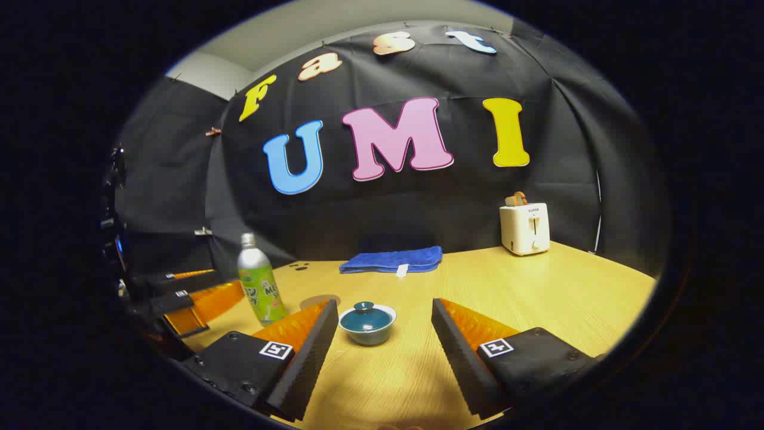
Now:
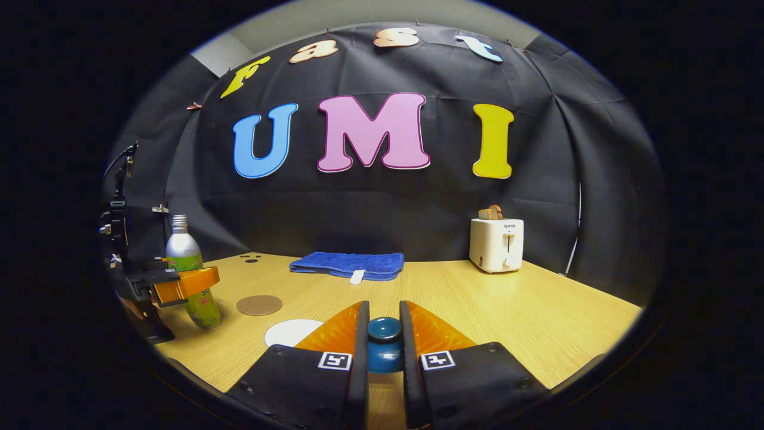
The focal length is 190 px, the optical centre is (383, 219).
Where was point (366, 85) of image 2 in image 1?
[381, 94]
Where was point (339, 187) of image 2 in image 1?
[375, 192]
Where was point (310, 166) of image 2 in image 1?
[345, 177]
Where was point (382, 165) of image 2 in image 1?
[411, 168]
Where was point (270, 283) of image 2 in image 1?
[323, 285]
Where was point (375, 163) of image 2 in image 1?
[405, 167]
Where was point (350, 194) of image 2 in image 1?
[386, 198]
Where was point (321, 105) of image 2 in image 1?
[344, 119]
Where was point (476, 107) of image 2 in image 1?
[485, 103]
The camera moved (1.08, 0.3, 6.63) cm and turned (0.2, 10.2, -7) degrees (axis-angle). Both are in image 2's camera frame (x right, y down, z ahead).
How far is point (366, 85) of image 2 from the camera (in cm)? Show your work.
Match in image 1: (381, 94)
Lens distortion: too large to triangulate
Estimated depth ≈ 53.8 cm
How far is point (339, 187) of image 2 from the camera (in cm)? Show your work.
Match in image 1: (375, 192)
Lens distortion: small
With the camera's turn undone = (375, 192) rotated by (-0.2, -10.2, 7) degrees = (344, 189)
Shift in x = 344 - 339 = 5 px, too small to triangulate
Estimated depth ≈ 64.1 cm
